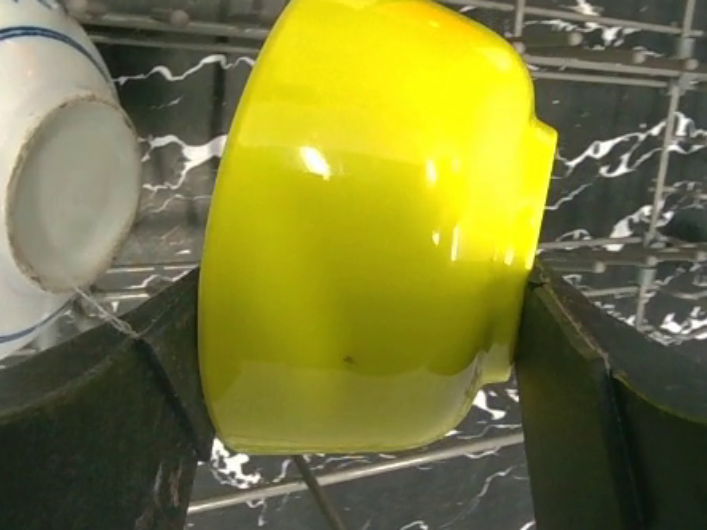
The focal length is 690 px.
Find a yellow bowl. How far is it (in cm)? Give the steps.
Pixel: (380, 189)
Edges: (214, 192), (531, 258)
Size in pixels = sqrt((531 - 214)^2 + (258 - 192)^2) = 324 px
Actual size: about 5.8 cm
Depth = focal length * actual size / size in pixels = 690 * 5.8 / 324 = 12.4 cm
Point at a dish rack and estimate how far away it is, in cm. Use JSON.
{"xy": [677, 53], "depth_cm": 41.9}
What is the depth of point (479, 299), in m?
0.123
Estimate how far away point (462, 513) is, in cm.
43.5
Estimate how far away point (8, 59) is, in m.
0.148
